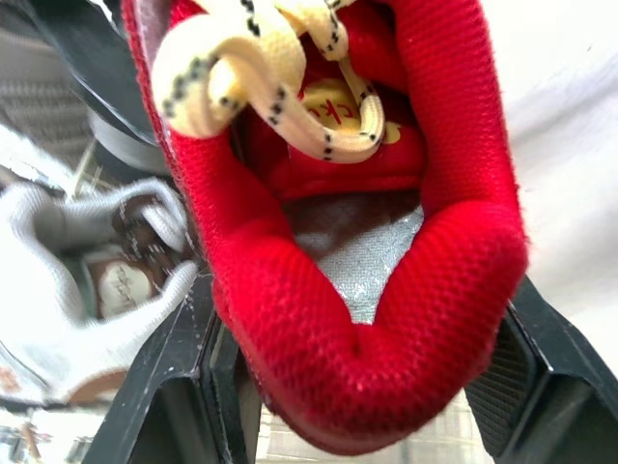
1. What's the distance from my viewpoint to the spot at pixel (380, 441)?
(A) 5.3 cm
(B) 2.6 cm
A
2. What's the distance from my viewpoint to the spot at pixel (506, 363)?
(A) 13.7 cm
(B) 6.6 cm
B
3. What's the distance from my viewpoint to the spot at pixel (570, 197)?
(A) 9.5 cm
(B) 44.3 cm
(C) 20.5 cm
C
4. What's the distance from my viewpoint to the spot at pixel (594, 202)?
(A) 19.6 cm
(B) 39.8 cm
A
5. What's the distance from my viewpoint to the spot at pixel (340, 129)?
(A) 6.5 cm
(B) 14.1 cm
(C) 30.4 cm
A
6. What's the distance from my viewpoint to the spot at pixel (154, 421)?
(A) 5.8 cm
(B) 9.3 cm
A
